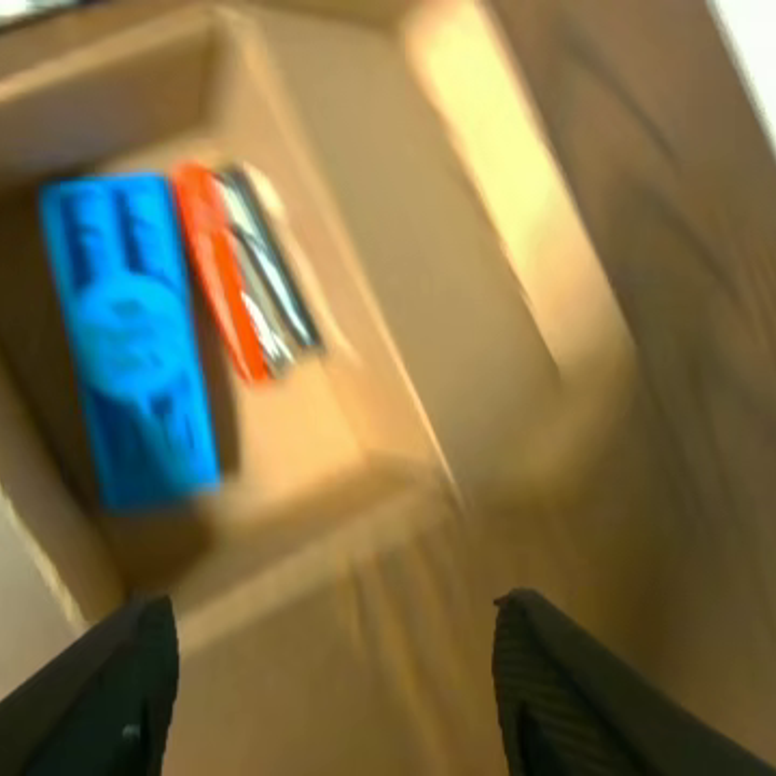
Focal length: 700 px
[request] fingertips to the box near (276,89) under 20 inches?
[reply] Yes
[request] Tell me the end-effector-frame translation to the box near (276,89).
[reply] Left 0.8 inches, up 2.5 inches and forward 7.7 inches
